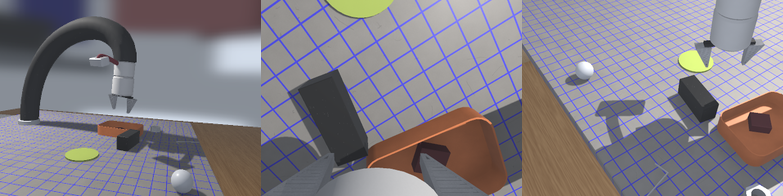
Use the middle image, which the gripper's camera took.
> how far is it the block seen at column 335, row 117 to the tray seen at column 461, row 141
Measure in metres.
0.177
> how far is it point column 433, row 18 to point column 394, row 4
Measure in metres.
0.048
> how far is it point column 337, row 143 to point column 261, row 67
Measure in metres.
0.126
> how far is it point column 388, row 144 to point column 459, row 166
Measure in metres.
0.115
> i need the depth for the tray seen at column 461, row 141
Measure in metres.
0.294
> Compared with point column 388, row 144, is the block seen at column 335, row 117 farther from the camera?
no
